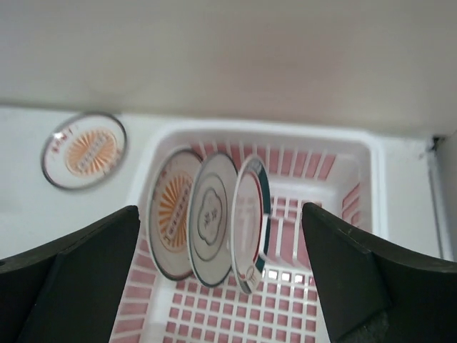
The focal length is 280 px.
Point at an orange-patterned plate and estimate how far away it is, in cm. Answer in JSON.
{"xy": [83, 151], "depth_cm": 57.4}
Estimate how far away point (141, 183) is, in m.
0.37
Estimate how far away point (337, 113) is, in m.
0.51
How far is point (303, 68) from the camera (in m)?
0.42
